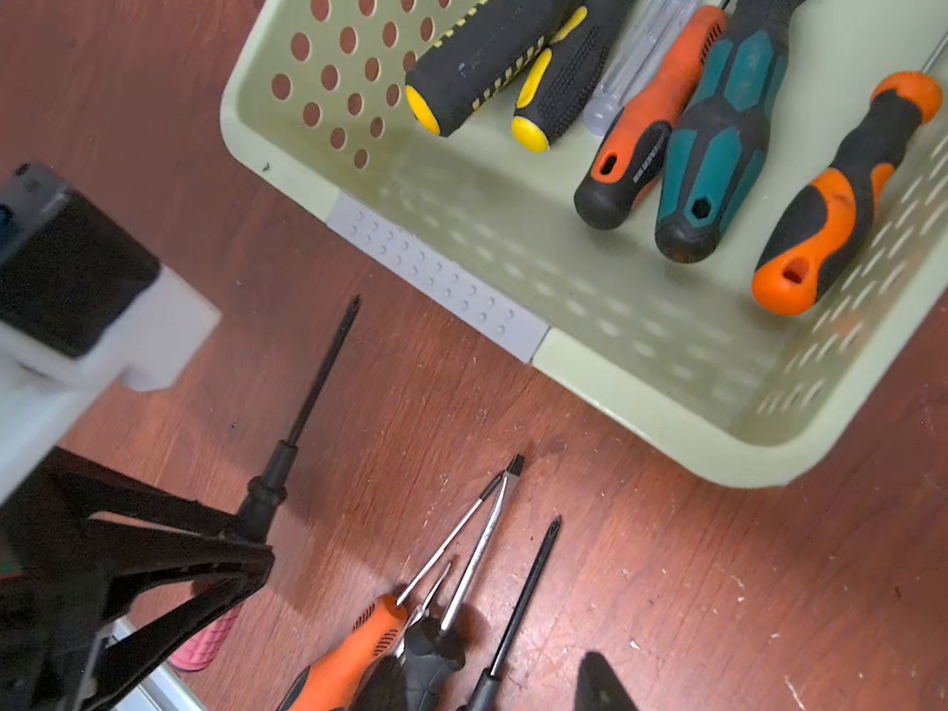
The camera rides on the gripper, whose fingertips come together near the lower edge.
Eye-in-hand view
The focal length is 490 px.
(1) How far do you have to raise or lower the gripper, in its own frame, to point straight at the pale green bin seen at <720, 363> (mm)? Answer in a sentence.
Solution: The gripper should go 20 mm up.
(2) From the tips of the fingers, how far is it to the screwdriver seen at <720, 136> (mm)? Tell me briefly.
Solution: Estimated at 166 mm.
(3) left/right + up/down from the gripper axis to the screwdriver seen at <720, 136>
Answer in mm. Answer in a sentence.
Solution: It's 71 mm to the right and 91 mm up.
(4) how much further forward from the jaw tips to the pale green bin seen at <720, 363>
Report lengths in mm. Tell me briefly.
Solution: 109 mm ahead.
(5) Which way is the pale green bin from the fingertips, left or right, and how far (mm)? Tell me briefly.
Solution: Looks like 81 mm to the right.
